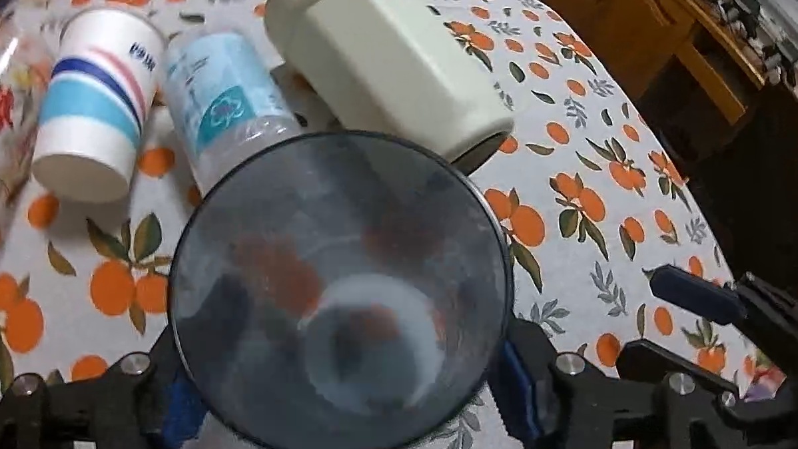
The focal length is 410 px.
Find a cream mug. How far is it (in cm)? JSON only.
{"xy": [386, 60], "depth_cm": 18.2}
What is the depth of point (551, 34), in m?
0.382
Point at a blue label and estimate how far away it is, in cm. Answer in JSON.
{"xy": [221, 106], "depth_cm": 16.5}
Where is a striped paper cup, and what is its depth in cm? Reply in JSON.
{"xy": [100, 106], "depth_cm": 15.5}
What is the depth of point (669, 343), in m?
0.196
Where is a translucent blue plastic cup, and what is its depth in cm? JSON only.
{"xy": [339, 293], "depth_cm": 9.0}
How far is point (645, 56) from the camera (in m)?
1.102
